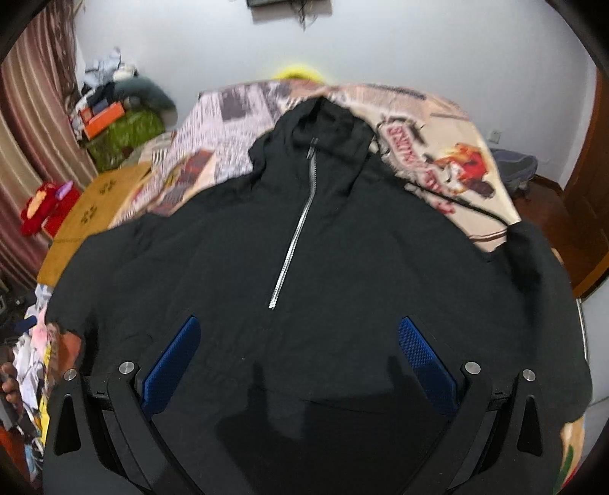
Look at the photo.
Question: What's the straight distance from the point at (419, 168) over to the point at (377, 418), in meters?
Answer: Approx. 0.355 metres.

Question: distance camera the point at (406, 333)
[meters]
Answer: Approx. 0.101 metres.

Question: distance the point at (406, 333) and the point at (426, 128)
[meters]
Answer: Approx. 0.484 metres.

